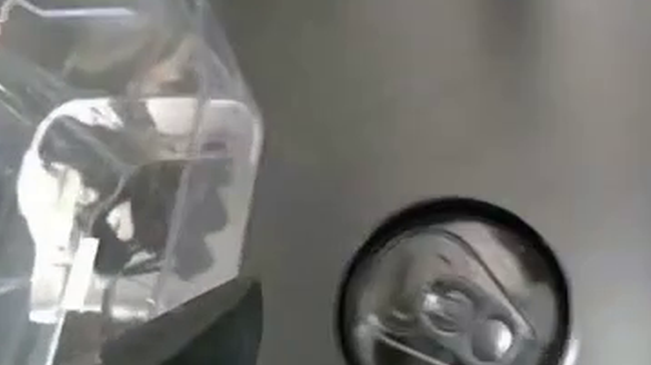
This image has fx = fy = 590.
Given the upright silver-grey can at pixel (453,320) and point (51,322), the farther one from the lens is point (51,322).
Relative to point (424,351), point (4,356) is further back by 5.8 cm.
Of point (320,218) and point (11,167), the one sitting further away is point (11,167).
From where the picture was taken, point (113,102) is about 38.6 cm away.
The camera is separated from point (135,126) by 37.5 cm.
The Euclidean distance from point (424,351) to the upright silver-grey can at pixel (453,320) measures 2.0 cm.
